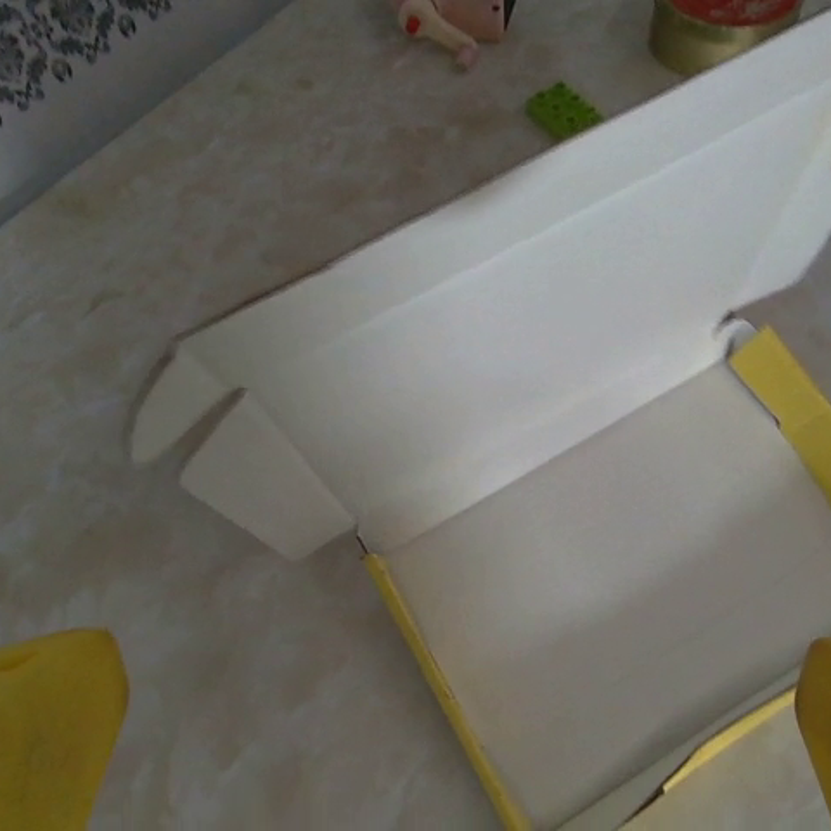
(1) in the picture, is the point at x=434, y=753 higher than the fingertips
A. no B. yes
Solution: A
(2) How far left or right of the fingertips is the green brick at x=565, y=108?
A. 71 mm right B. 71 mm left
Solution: A
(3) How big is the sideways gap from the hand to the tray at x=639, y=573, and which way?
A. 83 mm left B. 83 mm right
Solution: B
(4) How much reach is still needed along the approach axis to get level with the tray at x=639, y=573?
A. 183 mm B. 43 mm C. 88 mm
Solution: A
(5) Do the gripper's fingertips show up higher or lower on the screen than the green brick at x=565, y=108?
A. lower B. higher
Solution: A
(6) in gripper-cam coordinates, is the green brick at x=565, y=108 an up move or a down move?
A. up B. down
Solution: A
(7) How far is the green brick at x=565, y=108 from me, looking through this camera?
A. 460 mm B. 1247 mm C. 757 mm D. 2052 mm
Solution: A
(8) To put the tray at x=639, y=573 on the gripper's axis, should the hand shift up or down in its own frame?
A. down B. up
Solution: A
